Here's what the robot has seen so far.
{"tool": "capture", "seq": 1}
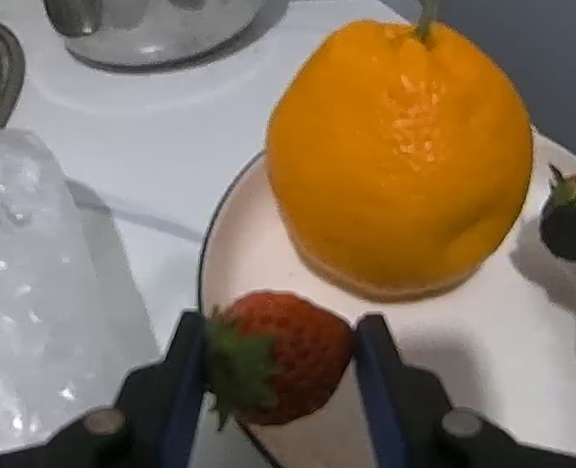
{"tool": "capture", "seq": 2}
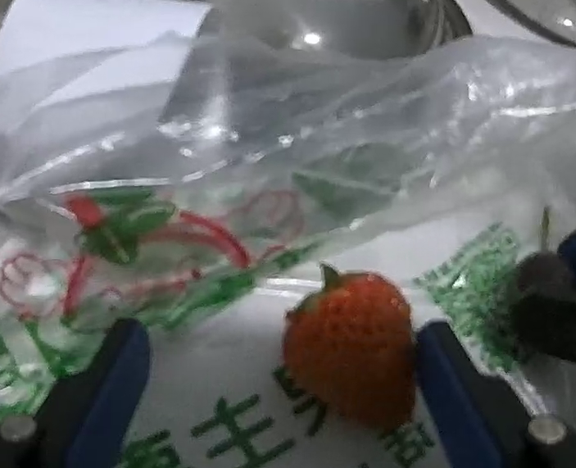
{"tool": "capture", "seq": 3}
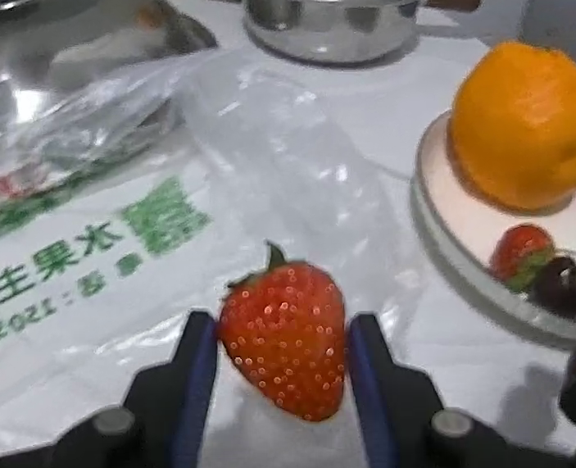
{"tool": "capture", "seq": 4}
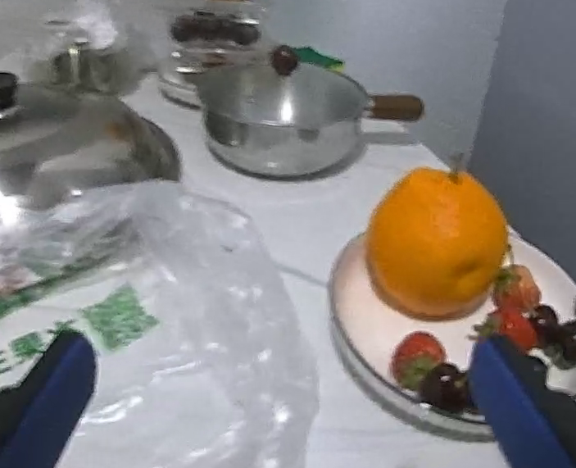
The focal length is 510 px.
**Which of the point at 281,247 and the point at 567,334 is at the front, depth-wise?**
The point at 567,334.

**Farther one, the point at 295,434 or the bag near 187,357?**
The bag near 187,357.

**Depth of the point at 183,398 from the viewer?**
27.1 centimetres.

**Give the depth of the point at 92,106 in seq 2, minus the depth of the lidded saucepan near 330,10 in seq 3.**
-24.1 centimetres.

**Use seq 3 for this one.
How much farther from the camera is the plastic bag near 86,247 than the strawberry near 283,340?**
13.8 centimetres.

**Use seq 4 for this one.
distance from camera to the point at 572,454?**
7.0 centimetres.

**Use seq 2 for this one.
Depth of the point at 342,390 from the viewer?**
11.6 centimetres.

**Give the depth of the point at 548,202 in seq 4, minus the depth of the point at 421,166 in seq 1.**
43.6 centimetres.

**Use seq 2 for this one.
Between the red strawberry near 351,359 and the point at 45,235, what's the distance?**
7.7 centimetres.

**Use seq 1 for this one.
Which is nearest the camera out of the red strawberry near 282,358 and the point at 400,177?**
The red strawberry near 282,358.

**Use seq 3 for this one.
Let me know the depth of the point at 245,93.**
24.9 centimetres.

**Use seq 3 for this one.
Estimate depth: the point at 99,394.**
19.4 centimetres.

